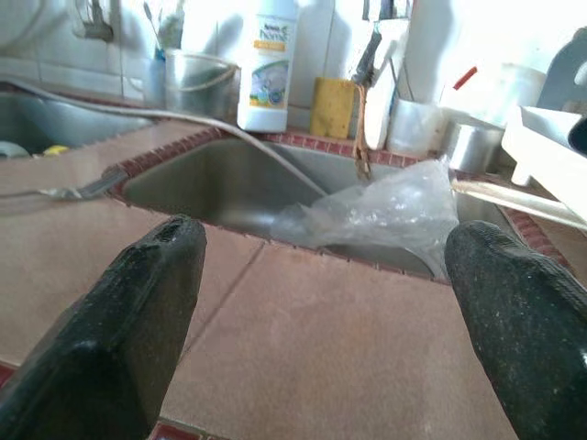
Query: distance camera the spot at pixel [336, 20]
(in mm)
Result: approx. 572 millimetres
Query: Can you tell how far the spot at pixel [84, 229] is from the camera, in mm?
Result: approx. 254 millimetres
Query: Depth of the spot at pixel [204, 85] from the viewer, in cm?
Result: approx. 54.1 centimetres
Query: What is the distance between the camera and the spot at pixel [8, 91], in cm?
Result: approx. 66.7 centimetres
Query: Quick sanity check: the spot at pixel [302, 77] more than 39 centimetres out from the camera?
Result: yes
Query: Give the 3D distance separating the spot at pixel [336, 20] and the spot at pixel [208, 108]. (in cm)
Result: approx. 24.1 centimetres
